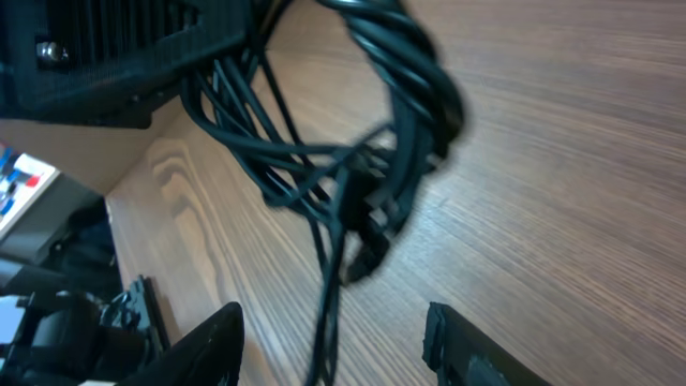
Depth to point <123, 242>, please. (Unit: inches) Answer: 26.5 inches or so.
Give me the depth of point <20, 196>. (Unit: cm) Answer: Roughly 162.2 centimetres.
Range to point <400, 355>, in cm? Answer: That's 30.1 centimetres.
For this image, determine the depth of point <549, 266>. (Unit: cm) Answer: 27.4 centimetres or so.
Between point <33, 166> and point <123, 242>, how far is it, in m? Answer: Somewhere around 1.435 metres.
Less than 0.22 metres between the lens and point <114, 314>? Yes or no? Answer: no
